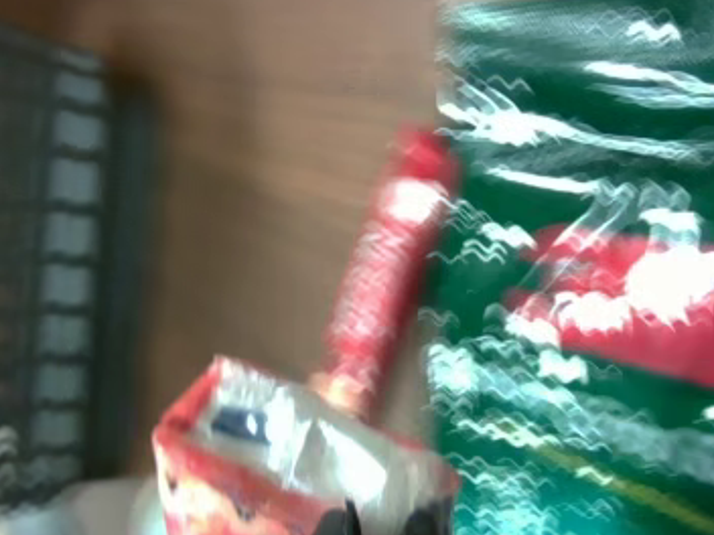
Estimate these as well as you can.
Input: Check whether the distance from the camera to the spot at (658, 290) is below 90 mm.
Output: no
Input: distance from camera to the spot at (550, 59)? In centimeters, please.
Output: 17.3 cm
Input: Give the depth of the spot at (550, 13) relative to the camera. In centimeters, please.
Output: 17.2 cm
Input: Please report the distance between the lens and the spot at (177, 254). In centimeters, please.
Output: 44.8 cm
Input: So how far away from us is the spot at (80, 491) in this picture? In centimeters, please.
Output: 49.5 cm
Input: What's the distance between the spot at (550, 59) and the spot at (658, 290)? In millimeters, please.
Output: 68 mm
